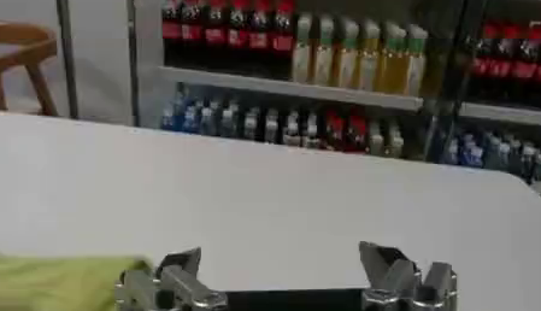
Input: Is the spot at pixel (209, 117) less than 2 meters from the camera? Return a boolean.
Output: true
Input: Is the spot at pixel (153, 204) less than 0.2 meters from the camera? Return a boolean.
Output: false
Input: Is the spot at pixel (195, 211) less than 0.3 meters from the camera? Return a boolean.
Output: false
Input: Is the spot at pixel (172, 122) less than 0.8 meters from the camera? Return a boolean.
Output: false
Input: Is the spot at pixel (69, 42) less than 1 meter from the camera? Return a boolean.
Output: false
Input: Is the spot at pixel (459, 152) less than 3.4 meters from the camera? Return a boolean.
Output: true
